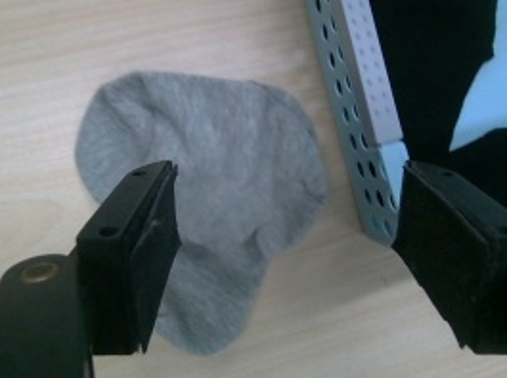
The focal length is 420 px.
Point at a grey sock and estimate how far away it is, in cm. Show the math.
Location: (226, 126)
Opposite edges: (158, 74), (261, 281)
Apparent size = sqrt((261 - 158)^2 + (281 - 74)^2) = 231 px
Physical size: about 12.7 cm
Depth = focal length * physical size / apparent size = 420 * 12.7 / 231 = 23.1 cm
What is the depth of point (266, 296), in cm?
23.5
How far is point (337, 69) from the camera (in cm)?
21.2
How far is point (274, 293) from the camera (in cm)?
23.5
